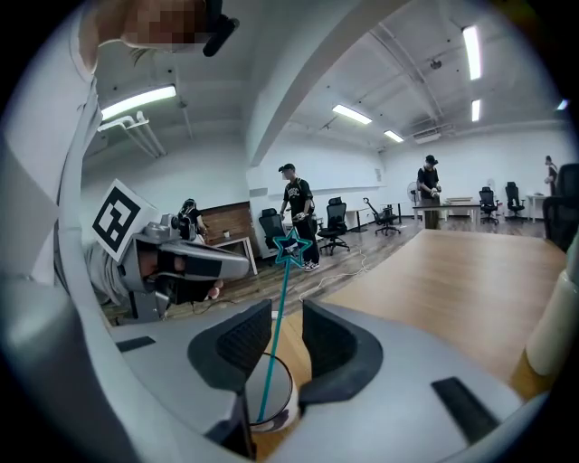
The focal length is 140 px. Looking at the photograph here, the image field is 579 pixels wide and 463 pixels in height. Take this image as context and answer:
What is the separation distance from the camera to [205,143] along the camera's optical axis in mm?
2313

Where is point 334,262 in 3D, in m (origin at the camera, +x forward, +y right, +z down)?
(2.230, 0.799, 0.509)

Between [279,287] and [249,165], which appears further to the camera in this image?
[249,165]

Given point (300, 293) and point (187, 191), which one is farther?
point (187, 191)

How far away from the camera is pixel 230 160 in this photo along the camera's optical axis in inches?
100.80

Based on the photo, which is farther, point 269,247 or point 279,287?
point 269,247

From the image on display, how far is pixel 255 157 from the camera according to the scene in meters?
2.245

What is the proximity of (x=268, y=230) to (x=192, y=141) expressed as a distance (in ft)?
8.253

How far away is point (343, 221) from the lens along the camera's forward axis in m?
2.697

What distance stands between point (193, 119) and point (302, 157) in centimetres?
257.7

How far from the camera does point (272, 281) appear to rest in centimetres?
200.9

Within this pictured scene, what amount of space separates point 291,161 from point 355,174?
226.9 cm

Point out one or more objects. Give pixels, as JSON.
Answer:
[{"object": "cup", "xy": [285, 398]}, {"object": "star stick", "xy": [291, 248]}]

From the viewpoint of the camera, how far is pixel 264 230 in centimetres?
276.8

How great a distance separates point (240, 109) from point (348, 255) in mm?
3492

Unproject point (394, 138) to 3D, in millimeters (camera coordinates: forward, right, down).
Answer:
(3036, 3289, -2886)

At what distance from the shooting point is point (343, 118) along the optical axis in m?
2.735

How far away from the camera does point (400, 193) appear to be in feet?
13.909
